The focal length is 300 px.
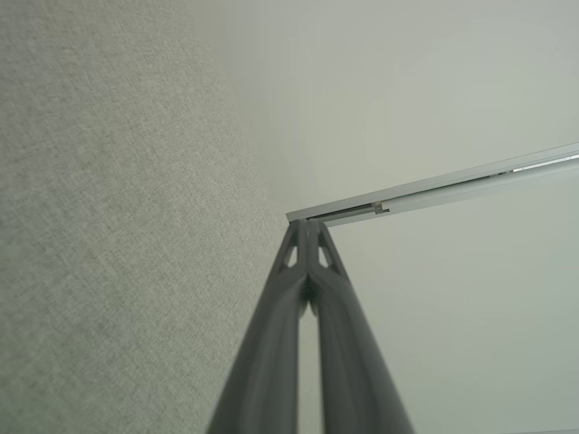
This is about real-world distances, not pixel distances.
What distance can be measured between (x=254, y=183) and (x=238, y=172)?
0.125 feet

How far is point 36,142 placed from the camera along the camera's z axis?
0.146 metres

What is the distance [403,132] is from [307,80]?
239 millimetres

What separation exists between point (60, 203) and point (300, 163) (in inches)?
23.29

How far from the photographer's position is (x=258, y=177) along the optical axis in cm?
38.3

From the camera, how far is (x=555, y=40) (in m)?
0.474

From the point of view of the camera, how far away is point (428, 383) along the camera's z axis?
0.826 metres

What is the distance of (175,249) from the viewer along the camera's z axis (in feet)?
0.695

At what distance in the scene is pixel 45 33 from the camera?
6.32 inches

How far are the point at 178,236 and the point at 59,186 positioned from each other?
0.080 meters

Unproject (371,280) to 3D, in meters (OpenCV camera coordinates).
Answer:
(0.236, 0.182, 0.840)

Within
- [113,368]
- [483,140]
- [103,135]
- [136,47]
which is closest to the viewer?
[113,368]

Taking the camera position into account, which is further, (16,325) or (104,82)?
(104,82)

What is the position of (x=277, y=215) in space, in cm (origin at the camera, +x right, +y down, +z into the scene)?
(-1.6, -0.2, 40.8)

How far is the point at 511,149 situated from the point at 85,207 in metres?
0.757

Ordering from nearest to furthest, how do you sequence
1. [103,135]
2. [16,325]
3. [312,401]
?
[16,325] < [103,135] < [312,401]

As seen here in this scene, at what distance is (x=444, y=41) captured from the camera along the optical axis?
0.532 meters

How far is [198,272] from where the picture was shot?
22.7 cm

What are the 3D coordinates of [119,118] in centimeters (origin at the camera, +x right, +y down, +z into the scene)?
(-10.7, -6.3, 19.4)

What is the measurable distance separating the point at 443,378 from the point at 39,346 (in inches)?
37.54

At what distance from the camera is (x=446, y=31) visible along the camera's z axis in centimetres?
52.3

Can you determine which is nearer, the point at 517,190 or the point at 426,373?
the point at 517,190

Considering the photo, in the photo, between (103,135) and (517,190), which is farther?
(517,190)
